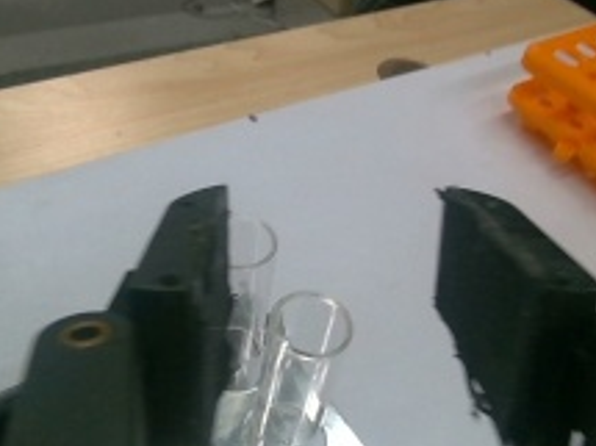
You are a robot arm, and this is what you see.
<question>More than 30 cm between the camera and the point at (292, 78)? Yes or no?</question>
<answer>Yes.</answer>
<question>From where this photo was taken, how far away is the point at (364, 62)? In cm, please. No need to be exact.</question>
<answer>44 cm.</answer>
<question>Estimate how far from the lens the point at (406, 54) is. In cm, please. No need to be exact.</question>
<answer>45 cm.</answer>
<question>what is distance of the point at (381, 225) to the camera
In cm, please. No need to be exact.</question>
<answer>29 cm.</answer>
